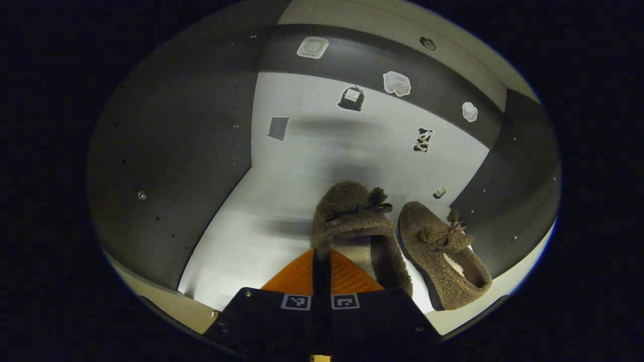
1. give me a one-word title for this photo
shoes
2. Q: distance between the spot at (405, 213) and the spot at (298, 258)? (Unit: inches) Round it.
About 7 in.
3. How far would I have to move to get from the point at (251, 221) to the spot at (272, 289) in a straight line? (Unit: inches) Round it.
About 5 in.
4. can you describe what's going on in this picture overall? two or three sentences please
a wide fisheye view looks down on a pair of fuzzy brown shoes with bows, resting on a white surface. a gripper with orange fingers and black-and-white markers reaches in from the bottom, right by the left shoe. the white and dark grey panels behind have several stickers or cutouts on them, and the edges of the frame are black.
5. Is the spot at (388, 69) nearer the camera than the spot at (262, 291), or is it the reverse?
The spot at (262, 291).
6. How much distance separates the camera from the spot at (298, 258)? (Unit: inches) Round it.
About 5 in.
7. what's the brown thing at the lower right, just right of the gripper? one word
shoe
